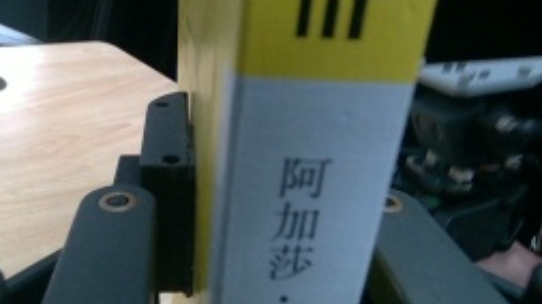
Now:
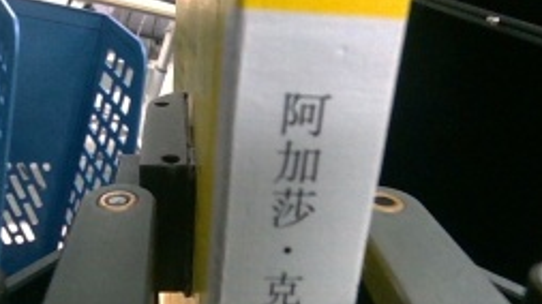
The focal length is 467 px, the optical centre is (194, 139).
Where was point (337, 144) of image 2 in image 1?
moved
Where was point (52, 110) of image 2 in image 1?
out of view
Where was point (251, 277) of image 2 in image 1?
moved
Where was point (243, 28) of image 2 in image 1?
moved
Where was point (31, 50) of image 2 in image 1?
out of view
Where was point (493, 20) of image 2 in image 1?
out of view
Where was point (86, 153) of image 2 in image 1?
out of view
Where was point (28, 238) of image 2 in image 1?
out of view
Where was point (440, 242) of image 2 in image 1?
on the gripper
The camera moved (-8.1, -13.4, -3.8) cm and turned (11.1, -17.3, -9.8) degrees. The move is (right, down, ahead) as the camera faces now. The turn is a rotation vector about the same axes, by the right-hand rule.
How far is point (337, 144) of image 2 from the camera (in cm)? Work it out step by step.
Same point in image 1: it moved, so can't triangulate
Estimated depth ≈ 5.4 cm
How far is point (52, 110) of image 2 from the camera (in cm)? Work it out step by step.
Same point in image 1: out of view, so can't triangulate
Estimated depth ≈ 37.8 cm
